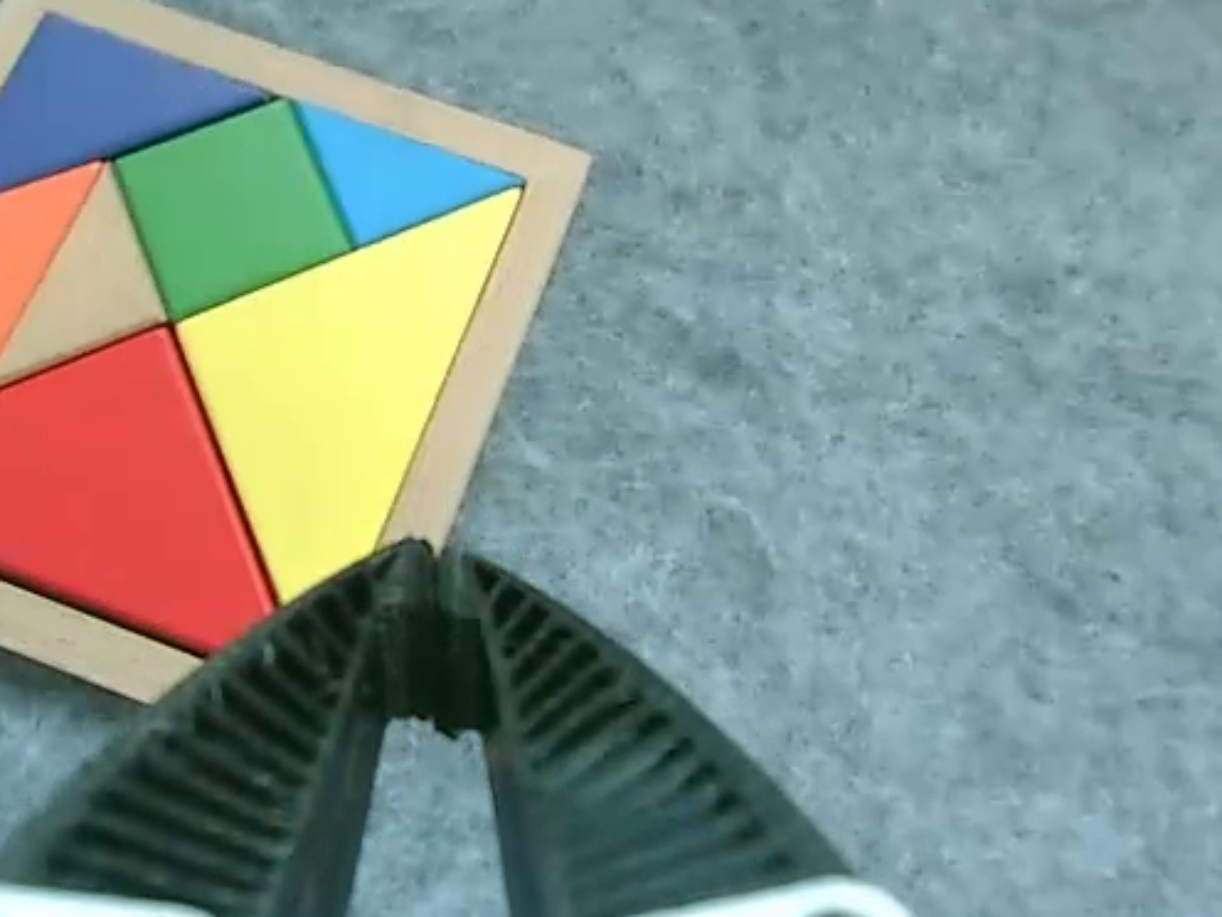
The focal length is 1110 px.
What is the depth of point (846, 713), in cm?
19.1
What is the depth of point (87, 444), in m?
0.193
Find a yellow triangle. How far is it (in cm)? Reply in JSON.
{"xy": [319, 368], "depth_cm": 19.9}
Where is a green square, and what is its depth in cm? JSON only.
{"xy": [230, 203], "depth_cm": 20.8}
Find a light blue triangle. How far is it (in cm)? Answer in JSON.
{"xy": [390, 178], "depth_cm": 21.1}
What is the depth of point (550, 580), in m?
0.197
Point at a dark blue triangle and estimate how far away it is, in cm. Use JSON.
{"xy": [89, 97], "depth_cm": 21.4}
